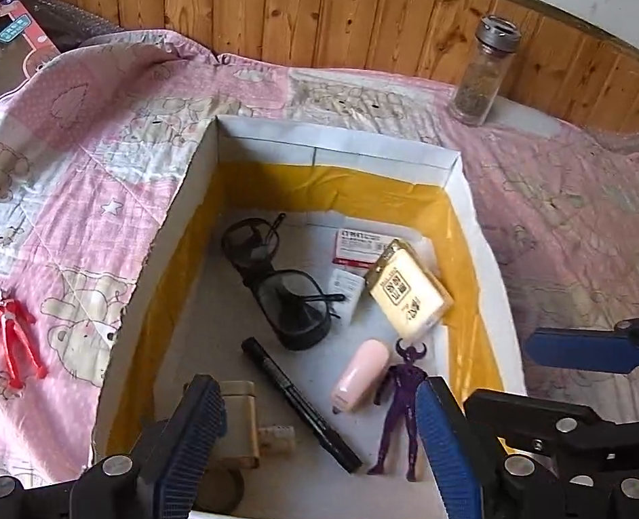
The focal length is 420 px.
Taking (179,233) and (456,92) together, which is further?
(456,92)

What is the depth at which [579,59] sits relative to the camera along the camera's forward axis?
23.44 inches

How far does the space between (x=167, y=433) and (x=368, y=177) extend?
0.329 meters

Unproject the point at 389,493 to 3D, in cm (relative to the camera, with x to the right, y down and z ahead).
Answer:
(5.2, 17.3, 27.2)

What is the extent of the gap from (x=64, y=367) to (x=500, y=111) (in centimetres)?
75.1

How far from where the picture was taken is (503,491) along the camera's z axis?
70 millimetres

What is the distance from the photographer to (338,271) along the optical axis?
377 mm

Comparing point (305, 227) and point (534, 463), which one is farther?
point (305, 227)

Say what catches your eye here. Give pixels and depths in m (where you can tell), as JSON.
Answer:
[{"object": "yellow pack", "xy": [409, 295], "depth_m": 0.343}, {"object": "pink case", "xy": [359, 374], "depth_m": 0.299}, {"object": "white cardboard box", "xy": [166, 235], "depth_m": 0.261}, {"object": "black marker", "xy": [302, 402], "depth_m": 0.306}, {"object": "glass jar", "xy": [483, 70]}]

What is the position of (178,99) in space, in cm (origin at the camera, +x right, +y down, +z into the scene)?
(-21.5, -24.6, 57.9)

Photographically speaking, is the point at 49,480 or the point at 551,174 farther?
the point at 551,174

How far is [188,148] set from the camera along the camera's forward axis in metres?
0.499

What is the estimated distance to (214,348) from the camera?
0.332m

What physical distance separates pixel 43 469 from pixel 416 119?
2.126 ft

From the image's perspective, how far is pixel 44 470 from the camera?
0.220m

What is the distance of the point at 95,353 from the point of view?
312mm

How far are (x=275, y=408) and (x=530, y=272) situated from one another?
0.324m

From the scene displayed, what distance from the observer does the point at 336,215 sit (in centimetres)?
42.1
